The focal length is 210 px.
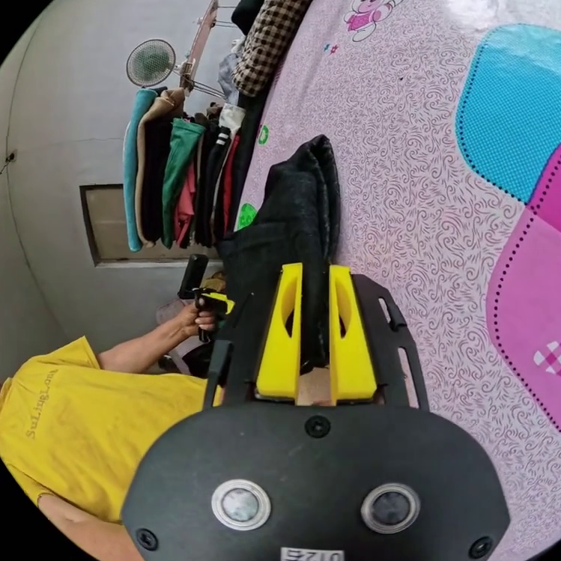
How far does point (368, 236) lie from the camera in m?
0.15

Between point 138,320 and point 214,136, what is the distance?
303.5 cm

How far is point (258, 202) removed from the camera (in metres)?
0.42

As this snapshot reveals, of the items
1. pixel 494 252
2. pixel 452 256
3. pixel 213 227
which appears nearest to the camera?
pixel 494 252

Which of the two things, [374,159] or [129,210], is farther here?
[129,210]

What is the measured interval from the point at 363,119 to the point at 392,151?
5.4cm

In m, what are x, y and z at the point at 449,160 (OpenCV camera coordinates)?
(0.097, -0.070, 0.083)

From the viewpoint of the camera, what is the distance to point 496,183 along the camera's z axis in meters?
0.06

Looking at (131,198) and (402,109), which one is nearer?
(402,109)

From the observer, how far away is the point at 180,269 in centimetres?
238.8

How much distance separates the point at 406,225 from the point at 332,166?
0.309 feet

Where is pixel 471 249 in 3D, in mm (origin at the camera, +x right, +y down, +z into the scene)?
(101, -14, 80)

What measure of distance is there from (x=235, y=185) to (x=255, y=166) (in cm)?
17.4

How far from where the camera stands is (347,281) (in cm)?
9.9

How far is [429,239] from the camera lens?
0.10m

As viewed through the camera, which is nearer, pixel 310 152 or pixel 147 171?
pixel 310 152

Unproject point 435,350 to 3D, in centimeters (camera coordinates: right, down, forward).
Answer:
(9.3, 4.6, 10.3)

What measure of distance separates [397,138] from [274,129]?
0.30m

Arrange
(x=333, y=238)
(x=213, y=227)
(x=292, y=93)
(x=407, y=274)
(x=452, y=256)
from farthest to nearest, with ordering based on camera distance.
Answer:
(x=213, y=227) → (x=292, y=93) → (x=333, y=238) → (x=407, y=274) → (x=452, y=256)

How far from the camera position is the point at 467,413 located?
3.04 inches

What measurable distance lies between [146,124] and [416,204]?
2.221ft

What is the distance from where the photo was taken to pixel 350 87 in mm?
150

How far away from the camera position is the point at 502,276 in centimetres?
6.5
